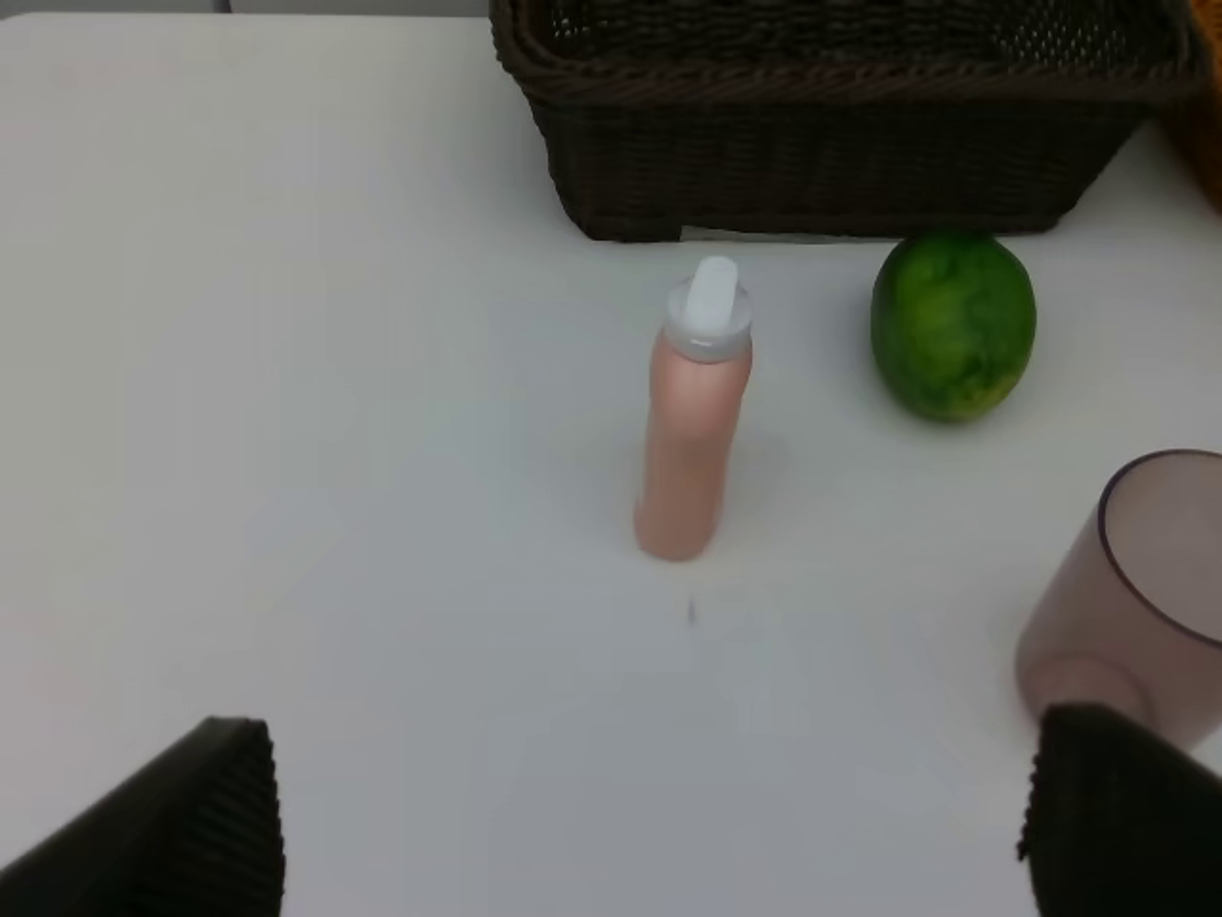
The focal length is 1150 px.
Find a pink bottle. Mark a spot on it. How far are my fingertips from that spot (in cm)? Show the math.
Where the fingertips would meet: at (653, 748), depth: about 12.4 cm
Pink bottle: at (692, 421), depth: about 36.7 cm
Ahead = object depth - fingertip depth = 36.7 - 12.4 = 24.3 cm
Right of the fingertips: about 1.9 cm
Down from the fingertips: about -4.4 cm
Distance = sqrt(ahead^2 + right^2 + down^2) = sqrt(24.3^2 + 1.9^2 + (-4.4)^2) = 24.8 cm
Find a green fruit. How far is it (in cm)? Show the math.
Location: (953, 325)
Edge pixels: (953, 234), (953, 423)
Apparent size = 423 - 234 = 189 px
Physical size: about 7.5 cm
Distance = focal length * physical size / apparent size = 1150 * 7.5 / 189 = 45.6 cm
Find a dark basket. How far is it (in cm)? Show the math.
Location: (841, 115)
Edge pixels: (535, 121), (1144, 121)
Apparent size = 1144 - 535 = 609 px
Physical size: about 25.2 cm
Distance = focal length * physical size / apparent size = 1150 * 25.2 / 609 = 47.6 cm
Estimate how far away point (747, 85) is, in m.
0.45
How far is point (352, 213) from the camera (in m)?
0.53
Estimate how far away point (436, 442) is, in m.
0.46
